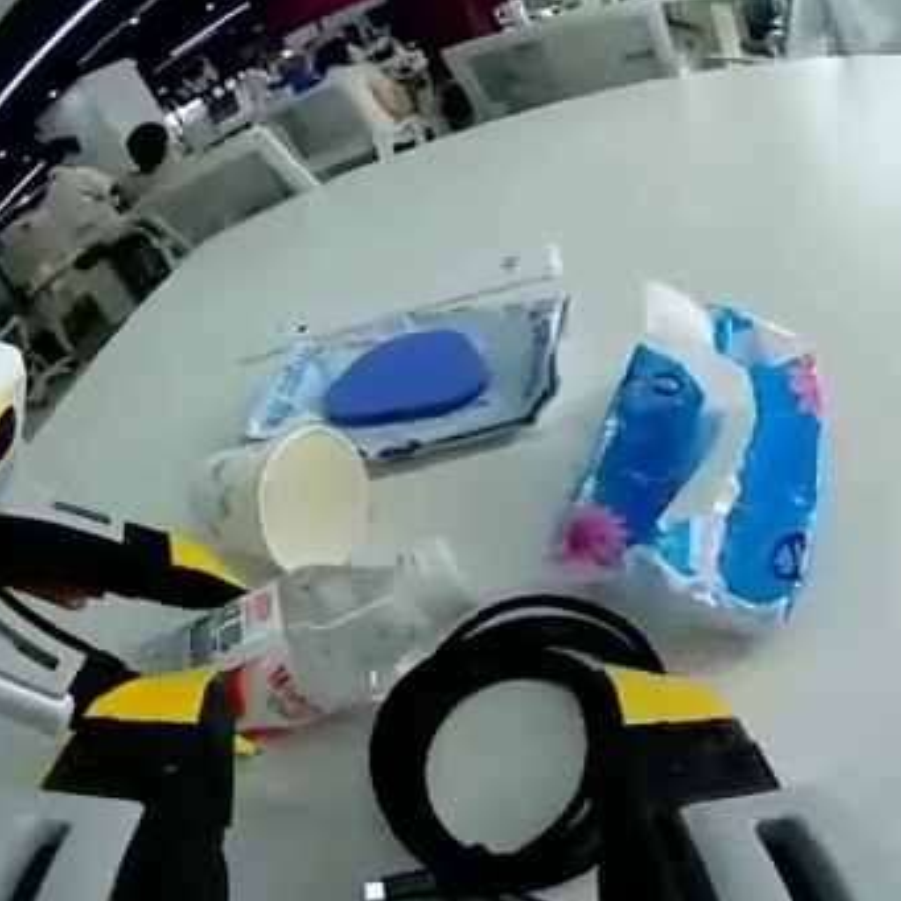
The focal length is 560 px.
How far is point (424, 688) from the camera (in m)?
0.208
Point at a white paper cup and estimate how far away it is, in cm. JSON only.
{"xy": [284, 498], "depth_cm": 26.3}
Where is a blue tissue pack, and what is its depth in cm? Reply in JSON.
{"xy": [696, 498], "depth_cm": 16.4}
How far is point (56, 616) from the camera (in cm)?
37.2
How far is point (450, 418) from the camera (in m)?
0.314
